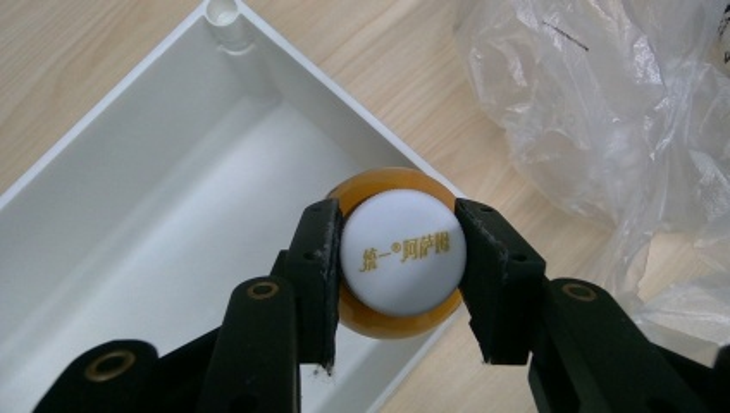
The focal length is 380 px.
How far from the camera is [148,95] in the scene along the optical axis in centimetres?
19.8

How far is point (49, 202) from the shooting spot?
0.194m

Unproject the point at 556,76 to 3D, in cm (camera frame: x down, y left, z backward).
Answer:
(-6.6, -9.7, -18.7)

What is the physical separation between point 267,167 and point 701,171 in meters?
0.247

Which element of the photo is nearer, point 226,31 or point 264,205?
point 226,31

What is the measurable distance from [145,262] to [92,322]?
53mm

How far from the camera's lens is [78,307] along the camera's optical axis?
0.249 metres

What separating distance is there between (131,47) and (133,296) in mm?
178

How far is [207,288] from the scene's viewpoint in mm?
251

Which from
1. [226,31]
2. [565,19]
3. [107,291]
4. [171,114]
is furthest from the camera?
[107,291]

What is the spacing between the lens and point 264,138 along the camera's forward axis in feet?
0.859

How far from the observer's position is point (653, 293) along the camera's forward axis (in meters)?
0.250

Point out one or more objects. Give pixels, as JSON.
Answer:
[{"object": "small amber-orange plastic bottle", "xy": [396, 252]}]

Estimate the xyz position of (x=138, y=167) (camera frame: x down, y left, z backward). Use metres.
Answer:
(-0.024, 0.140, -0.229)

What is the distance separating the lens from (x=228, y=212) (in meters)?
0.256

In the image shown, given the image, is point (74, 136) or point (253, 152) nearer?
point (74, 136)

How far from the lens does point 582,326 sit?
0.194 feet

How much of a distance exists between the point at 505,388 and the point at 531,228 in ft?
0.352
